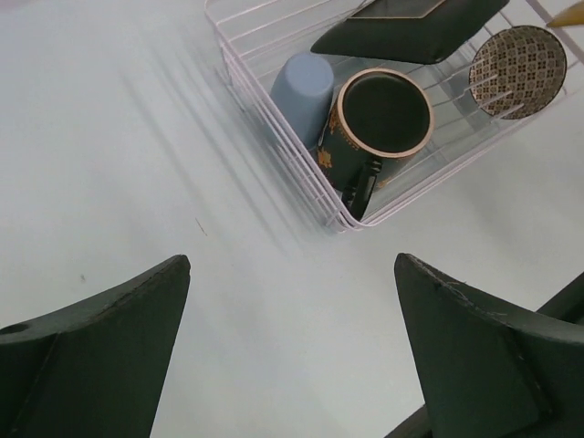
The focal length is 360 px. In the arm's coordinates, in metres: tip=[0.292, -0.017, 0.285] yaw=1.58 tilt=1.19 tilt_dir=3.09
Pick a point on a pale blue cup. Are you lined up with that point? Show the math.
Pale blue cup: pixel (303, 87)
Where the gripper would land, going straight down: (255, 308)
Error right in the picture ~ 0.034 m
Error up in the picture ~ 0.202 m
Picture right, in the arm's axes = (cos(yaw), sin(yaw)) = (cos(1.58), sin(1.58)) = (-0.009, 1.000)
Picture up, in the arm's axes = (-sin(yaw), cos(yaw)) = (-1.000, -0.009)
Move = error right * picture right + error up * picture up = 0.034 * (-0.009, 1.000) + 0.202 * (-1.000, -0.009) = (-0.202, 0.032) m
Goal = tip + move = (0.292, -0.017) + (-0.202, 0.032) = (0.090, 0.015) m
Distance to move = sqrt((-0.202)**2 + 0.032**2) = 0.205 m
Lined up (within 0.02 m)? 0.205 >= 0.02, so no
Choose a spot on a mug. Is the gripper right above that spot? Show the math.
Mug: pixel (380, 123)
Where the gripper would land, going straight down: (255, 308)
Error right in the picture ~ 0.110 m
Error up in the picture ~ 0.169 m
Picture right, in the arm's axes = (cos(yaw), sin(yaw)) = (cos(1.58), sin(1.58)) = (-0.009, 1.000)
Picture up, in the arm's axes = (-sin(yaw), cos(yaw)) = (-1.000, -0.009)
Move = error right * picture right + error up * picture up = 0.110 * (-0.009, 1.000) + 0.169 * (-1.000, -0.009) = (-0.170, 0.108) m
Goal = tip + move = (0.292, -0.017) + (-0.170, 0.108) = (0.122, 0.091) m
Distance to move = sqrt((-0.170)**2 + 0.108**2) = 0.201 m
Lined up (within 0.02 m)? 0.201 >= 0.02, so no
